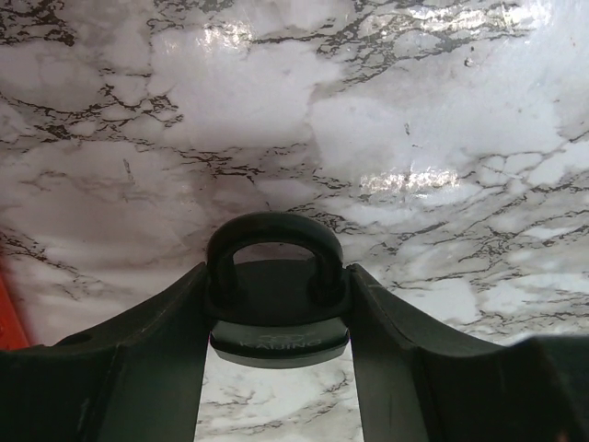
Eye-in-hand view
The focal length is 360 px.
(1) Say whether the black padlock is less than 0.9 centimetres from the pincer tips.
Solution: no
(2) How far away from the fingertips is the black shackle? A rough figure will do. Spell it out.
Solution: four centimetres
